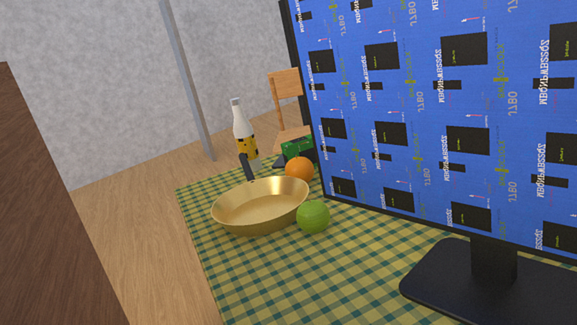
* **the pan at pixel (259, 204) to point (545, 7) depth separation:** 594 millimetres
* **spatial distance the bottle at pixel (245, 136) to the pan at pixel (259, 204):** 267 millimetres
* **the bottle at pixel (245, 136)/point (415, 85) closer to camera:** Point (415, 85)
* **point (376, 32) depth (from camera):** 527 millimetres
